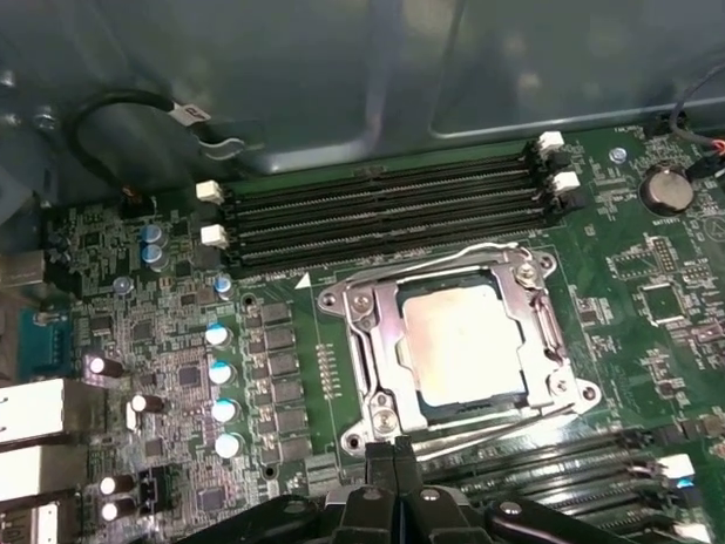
what is the distance from camera to point <383, 128> minus the distance to the thin lever at pixel <459, 435>
a: 2.6 cm
b: 4.8 cm
a
Between point <408, 484> and the cpu cover at pixel <377, 345>, which is at greater depth?
a: the cpu cover at pixel <377, 345>
b: point <408, 484>
a
point <481, 38> or point <343, 201> nearer to camera
a: point <481, 38>
b: point <343, 201>
a
